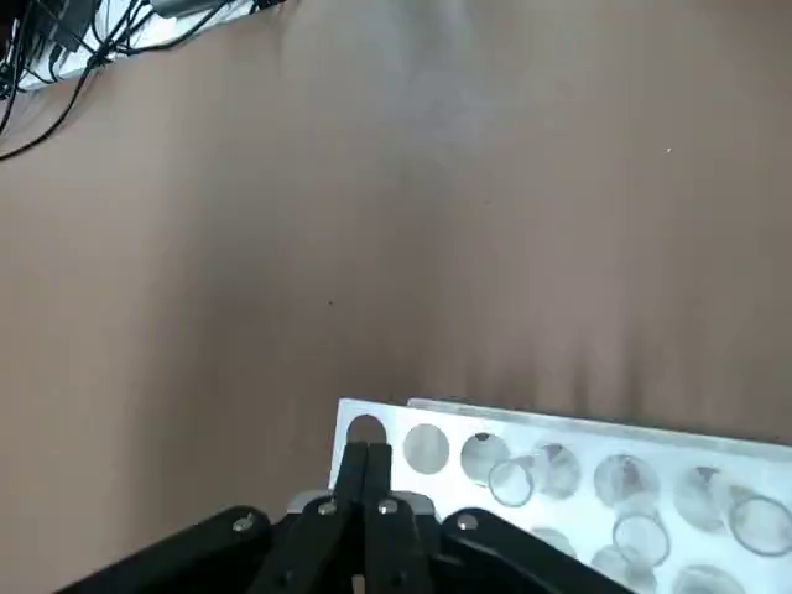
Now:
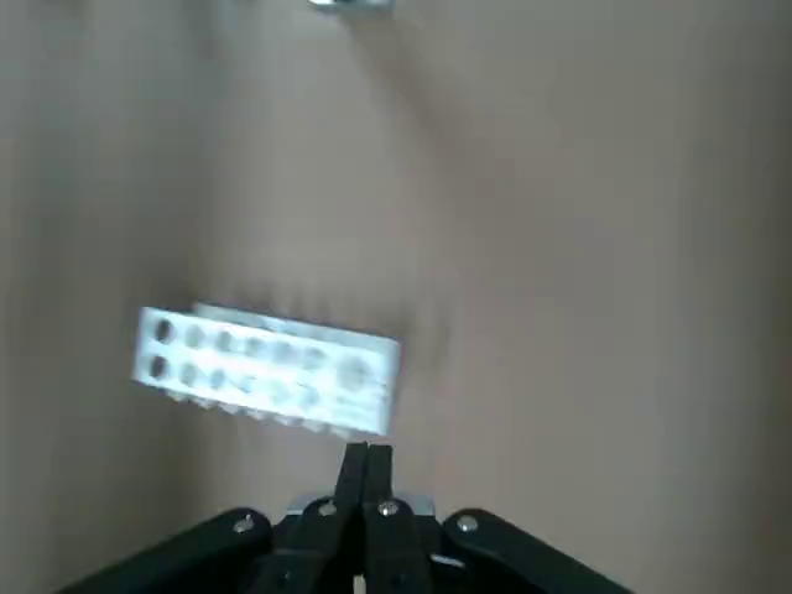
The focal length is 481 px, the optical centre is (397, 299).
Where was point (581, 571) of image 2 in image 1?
on the gripper
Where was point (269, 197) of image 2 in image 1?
[556, 222]
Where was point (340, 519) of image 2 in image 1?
on the gripper
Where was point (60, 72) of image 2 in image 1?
[264, 115]
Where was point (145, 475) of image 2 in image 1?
out of view
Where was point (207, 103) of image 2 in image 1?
[448, 107]
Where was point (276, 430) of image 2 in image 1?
out of view
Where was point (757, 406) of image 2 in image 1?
out of view
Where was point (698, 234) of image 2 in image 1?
out of view
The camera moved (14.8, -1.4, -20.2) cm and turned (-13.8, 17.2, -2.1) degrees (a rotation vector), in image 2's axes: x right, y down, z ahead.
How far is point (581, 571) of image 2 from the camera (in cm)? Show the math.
Same point in image 1: it moves with the camera, so can't triangulate
Depth by eye ≈ 8.8 cm
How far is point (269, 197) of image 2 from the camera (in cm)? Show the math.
Same point in image 1: (556, 222)
Lens distortion: small
Corrected for the turn = (556, 222) rotated by (13.8, -17.2, 2.1) degrees = (416, 106)
Shift in x = 416 - 269 = 147 px
Pixels from centre = 416 - 397 = 19 px
Depth = (focal length × move right - pixels from centre × move ahead) / shift = (481 × 14.8 - 19 × (-20.2)) / 147 = (7118.8 - (-383.8)) / 147 = 7502.6 / 147 = 51.0 cm
